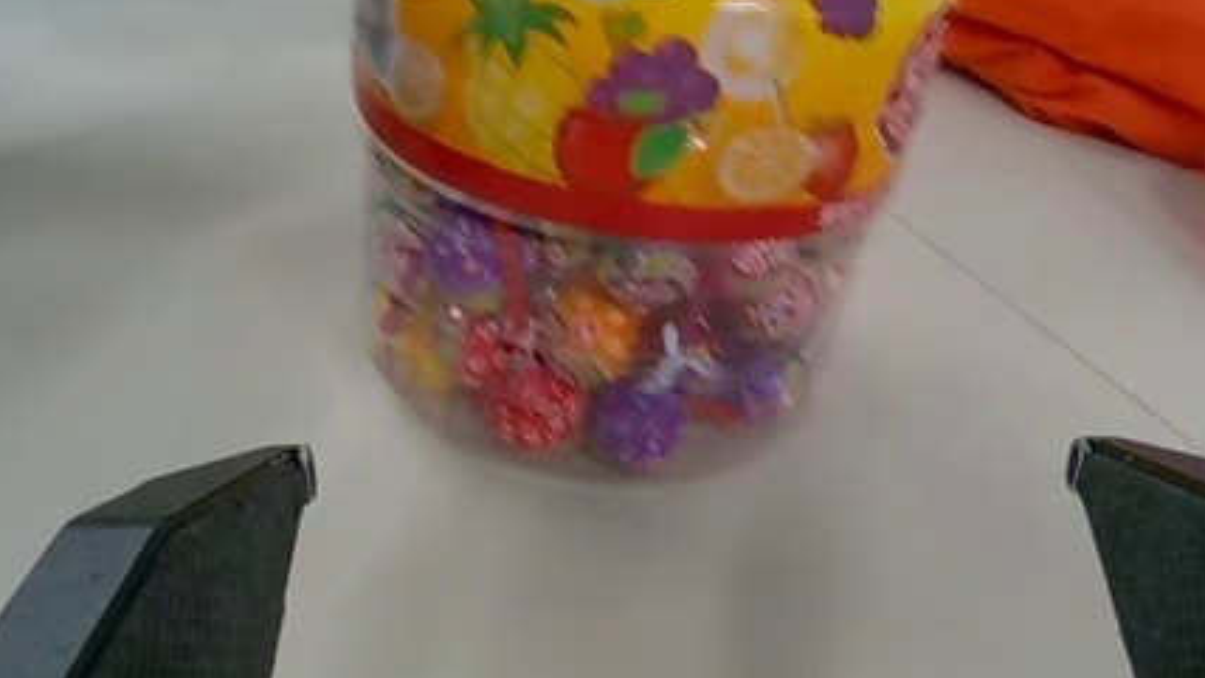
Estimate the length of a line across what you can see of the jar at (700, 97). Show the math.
True size ~ 12.8 cm
Edges: (358, 97), (919, 97)
Size in the image = 919 - 358 = 561 px
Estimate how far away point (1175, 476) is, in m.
0.087
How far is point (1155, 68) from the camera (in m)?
0.541
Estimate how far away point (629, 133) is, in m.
0.228
